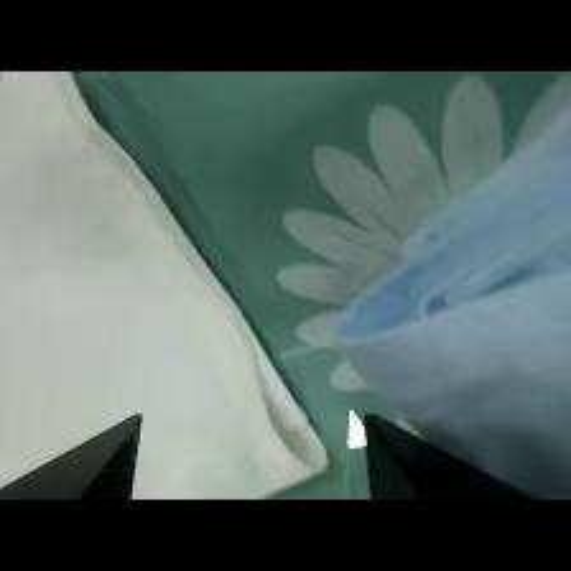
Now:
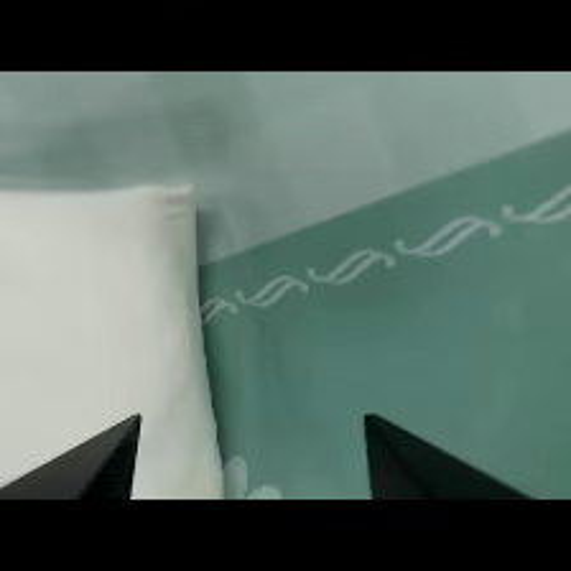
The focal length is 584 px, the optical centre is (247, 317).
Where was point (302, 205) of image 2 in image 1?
out of view
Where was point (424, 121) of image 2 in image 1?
out of view
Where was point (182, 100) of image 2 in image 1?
out of view
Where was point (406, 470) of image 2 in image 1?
on the gripper
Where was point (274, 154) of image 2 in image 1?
out of view
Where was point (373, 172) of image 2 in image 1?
out of view
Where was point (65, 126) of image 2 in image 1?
out of view
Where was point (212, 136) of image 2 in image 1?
out of view
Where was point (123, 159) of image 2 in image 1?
out of view
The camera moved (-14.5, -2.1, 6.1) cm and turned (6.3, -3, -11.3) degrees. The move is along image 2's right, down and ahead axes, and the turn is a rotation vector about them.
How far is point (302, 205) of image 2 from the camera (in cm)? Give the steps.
In image 1: out of view, so can't triangulate
Depth by eye ≈ 21.7 cm
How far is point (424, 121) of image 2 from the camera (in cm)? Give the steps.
In image 1: out of view, so can't triangulate
Depth by eye ≈ 18.7 cm
